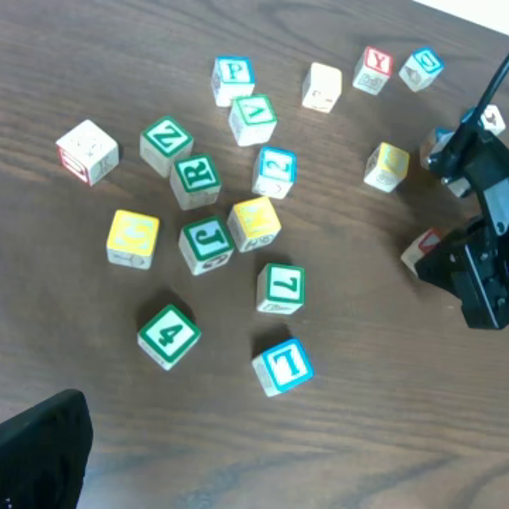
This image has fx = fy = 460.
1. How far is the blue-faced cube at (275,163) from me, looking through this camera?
Maybe 383 mm.
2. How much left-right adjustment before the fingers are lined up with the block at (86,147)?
About 162 mm to the left.
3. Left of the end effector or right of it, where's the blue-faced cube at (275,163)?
I'd say left.
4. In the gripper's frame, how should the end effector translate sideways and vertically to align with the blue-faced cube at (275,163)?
Shift 28 mm to the left and 27 mm down.
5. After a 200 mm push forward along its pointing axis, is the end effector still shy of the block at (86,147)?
Yep.
